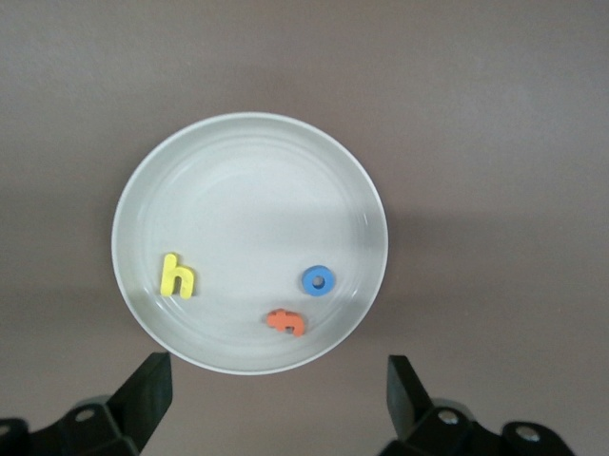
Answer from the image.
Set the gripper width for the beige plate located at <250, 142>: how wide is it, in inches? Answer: Approximately 7.8 inches.
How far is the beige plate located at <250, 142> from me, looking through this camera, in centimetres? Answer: 26.3 centimetres.
